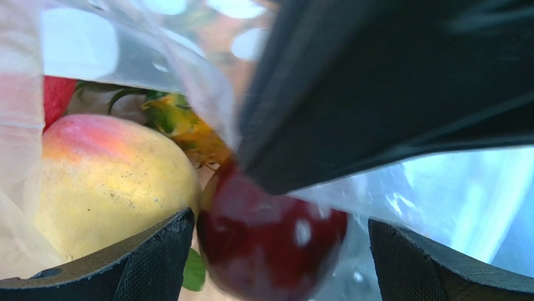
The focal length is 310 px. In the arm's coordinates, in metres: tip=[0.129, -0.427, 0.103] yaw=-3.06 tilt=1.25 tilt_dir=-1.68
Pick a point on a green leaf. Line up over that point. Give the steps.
Green leaf: at (194, 270)
Going straight down, the gripper lands at: (218, 239)
Gap right in the image ≈ -0.030 m
Gap up in the image ≈ -0.024 m
Image right, in the arm's axes = (cos(yaw), sin(yaw)) = (cos(-3.06), sin(-3.06)) = (-0.997, -0.082)
Image up, in the arm's axes = (-sin(yaw), cos(yaw)) = (0.082, -0.997)
Move = gap right * image right + gap up * image up = -0.030 * (-0.997, -0.082) + (-0.024) * (0.082, -0.997) = (0.028, 0.026) m
Goal = tip + move = (0.129, -0.427) + (0.028, 0.026) = (0.157, -0.401) m
Distance to move = sqrt(0.028^2 + 0.026^2) = 0.038 m
Lined up to begin with (within 0.02 m)? 0.038 >= 0.02, so no
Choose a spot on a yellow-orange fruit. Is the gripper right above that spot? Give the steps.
Yellow-orange fruit: at (107, 181)
Going straight down, the gripper lands at: (218, 239)
Gap right in the image ≈ -0.075 m
Gap up in the image ≈ 0.008 m
Image right, in the arm's axes = (cos(yaw), sin(yaw)) = (cos(-3.06), sin(-3.06)) = (-0.997, -0.082)
Image up, in the arm's axes = (-sin(yaw), cos(yaw)) = (0.082, -0.997)
Move = gap right * image right + gap up * image up = -0.075 * (-0.997, -0.082) + 0.008 * (0.082, -0.997) = (0.075, -0.002) m
Goal = tip + move = (0.129, -0.427) + (0.075, -0.002) = (0.204, -0.429) m
Distance to move = sqrt(0.075^2 + (-0.002)^2) = 0.075 m
Lined up (within 0.02 m)? 0.075 >= 0.02, so no
